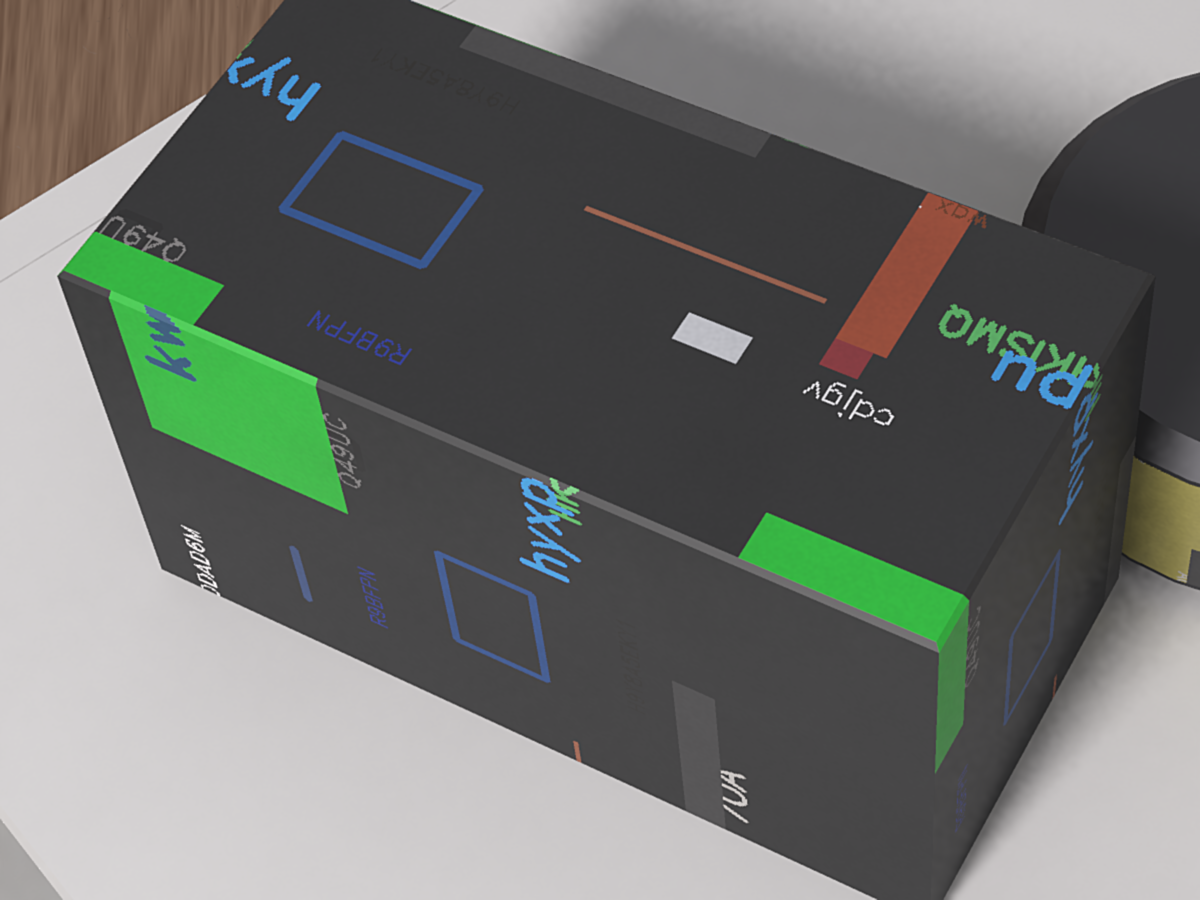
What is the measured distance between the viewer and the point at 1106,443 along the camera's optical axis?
1.334ft

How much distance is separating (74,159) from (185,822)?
758 mm

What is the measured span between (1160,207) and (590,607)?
11.5 centimetres

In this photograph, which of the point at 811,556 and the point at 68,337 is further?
the point at 68,337

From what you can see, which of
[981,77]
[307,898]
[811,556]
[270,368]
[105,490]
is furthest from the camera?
[981,77]

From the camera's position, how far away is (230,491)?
433 millimetres

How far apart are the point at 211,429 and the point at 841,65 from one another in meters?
0.153

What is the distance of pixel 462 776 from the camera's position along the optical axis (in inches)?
17.46

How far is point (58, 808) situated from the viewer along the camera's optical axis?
1.461 feet

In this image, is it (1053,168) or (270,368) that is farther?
(1053,168)

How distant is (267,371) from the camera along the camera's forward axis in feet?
1.304

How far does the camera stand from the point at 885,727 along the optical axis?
385 millimetres

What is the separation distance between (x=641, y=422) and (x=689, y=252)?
2.9 cm

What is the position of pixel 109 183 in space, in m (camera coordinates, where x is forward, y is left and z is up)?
(0.516, 0.085, 0.046)

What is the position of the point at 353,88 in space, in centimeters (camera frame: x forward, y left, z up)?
(42.3, 3.5, 5.1)

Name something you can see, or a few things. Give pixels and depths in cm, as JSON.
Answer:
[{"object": "box", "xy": [623, 425], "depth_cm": 38.5}]

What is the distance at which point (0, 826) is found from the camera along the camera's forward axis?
2.002 ft

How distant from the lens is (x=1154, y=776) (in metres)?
0.435
